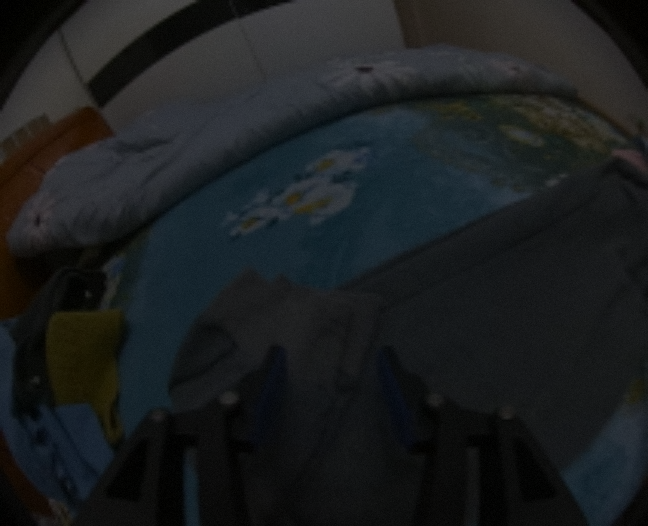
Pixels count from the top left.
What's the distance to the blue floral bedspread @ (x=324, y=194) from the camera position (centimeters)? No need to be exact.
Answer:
29 cm
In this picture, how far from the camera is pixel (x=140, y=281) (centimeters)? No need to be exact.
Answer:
32 cm
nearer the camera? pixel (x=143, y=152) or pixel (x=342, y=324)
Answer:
pixel (x=342, y=324)
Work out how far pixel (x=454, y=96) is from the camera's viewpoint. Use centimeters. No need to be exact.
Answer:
38 cm
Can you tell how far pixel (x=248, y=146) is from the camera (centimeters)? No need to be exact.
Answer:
40 cm
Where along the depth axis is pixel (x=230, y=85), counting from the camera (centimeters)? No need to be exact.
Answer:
107 cm
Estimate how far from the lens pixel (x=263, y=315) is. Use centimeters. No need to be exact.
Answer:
17 cm
